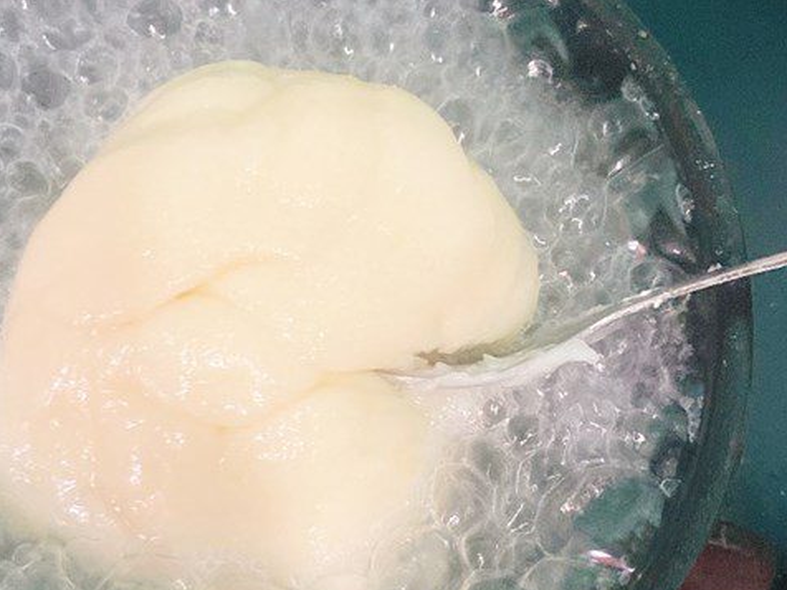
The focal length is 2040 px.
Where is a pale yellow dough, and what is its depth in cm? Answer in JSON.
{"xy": [248, 326], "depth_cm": 41.5}
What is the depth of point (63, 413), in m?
0.420
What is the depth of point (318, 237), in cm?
41.7
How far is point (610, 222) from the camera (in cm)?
46.1
